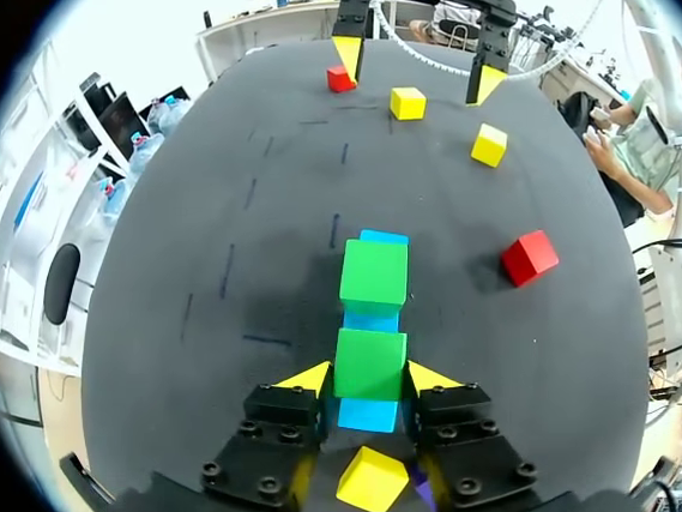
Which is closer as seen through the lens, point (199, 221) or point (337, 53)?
point (199, 221)

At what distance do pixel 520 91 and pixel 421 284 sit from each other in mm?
463

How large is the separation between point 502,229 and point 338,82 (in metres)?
0.275

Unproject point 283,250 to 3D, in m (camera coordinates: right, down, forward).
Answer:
(-0.045, -0.005, 0.193)

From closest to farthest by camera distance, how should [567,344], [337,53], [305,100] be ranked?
[567,344]
[305,100]
[337,53]

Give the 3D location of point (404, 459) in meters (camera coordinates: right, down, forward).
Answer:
(0.037, 0.131, 0.119)

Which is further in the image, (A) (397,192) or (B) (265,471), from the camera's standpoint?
(A) (397,192)

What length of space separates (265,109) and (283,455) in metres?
0.360

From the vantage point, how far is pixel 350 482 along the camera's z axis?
94 mm

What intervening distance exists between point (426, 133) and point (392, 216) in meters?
0.125

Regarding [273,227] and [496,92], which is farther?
[496,92]

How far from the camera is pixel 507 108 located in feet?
0.909

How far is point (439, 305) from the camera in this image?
163mm

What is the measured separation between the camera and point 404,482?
91mm

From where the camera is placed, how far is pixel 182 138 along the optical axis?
0.964 ft

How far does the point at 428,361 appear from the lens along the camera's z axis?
0.147 meters

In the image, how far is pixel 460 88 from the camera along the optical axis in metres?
0.300

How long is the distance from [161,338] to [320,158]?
0.726 ft

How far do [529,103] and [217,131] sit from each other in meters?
0.504

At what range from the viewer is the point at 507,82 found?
32.9cm

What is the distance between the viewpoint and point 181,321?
6.82 inches

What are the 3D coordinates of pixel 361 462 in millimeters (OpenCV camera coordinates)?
(8, 108, 100)

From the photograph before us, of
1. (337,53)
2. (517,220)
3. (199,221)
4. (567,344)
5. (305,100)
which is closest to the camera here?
(567,344)
